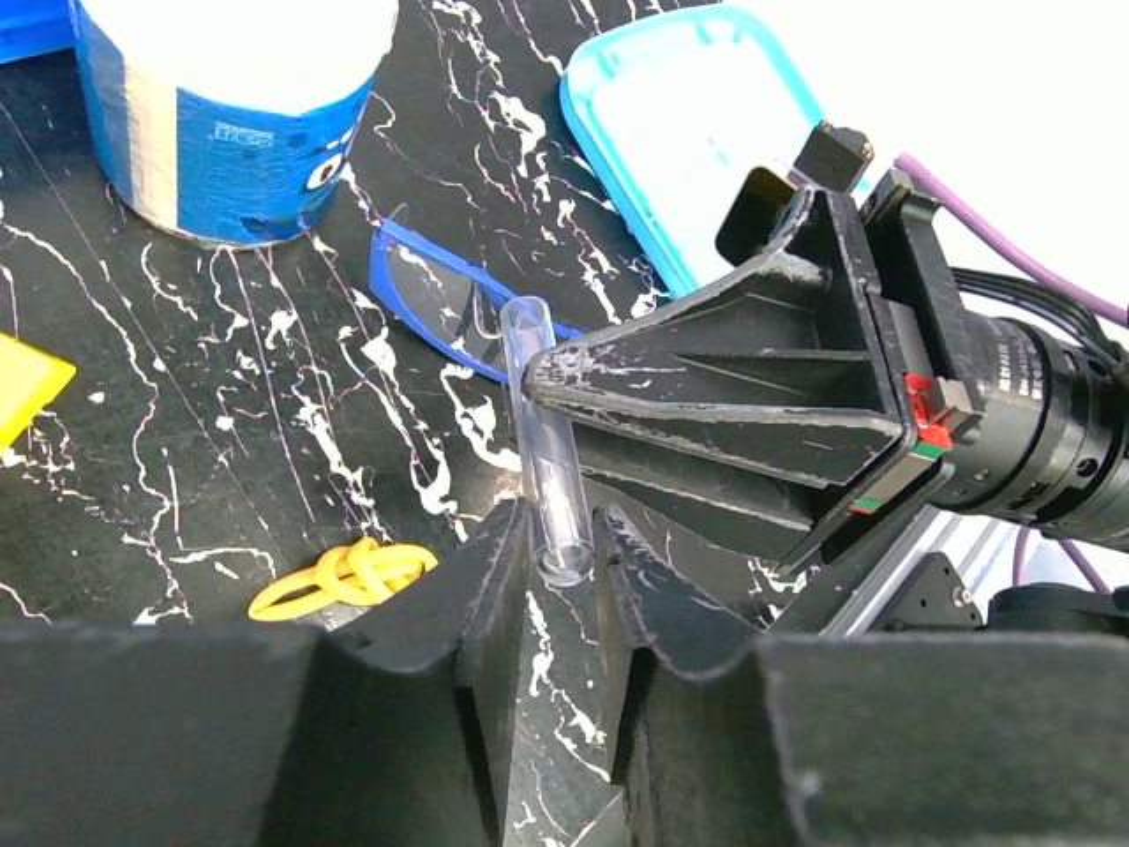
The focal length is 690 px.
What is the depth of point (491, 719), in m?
0.087
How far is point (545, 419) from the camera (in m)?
0.155
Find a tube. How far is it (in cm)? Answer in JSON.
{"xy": [547, 442], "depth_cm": 15.2}
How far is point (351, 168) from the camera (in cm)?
36.6
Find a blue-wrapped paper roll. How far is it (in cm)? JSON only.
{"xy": [224, 104], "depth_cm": 23.5}
